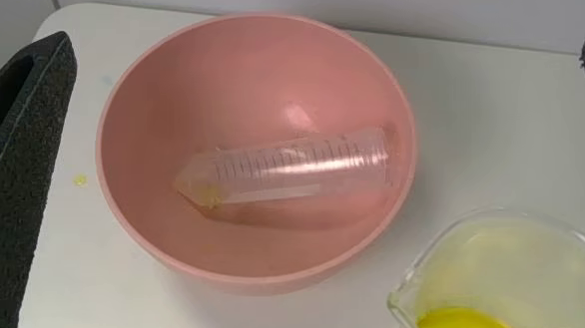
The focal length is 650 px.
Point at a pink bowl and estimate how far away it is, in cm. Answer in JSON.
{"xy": [259, 78], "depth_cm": 36.8}
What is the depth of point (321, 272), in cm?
26.1
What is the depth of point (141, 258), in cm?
34.8
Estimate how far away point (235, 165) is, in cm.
34.2
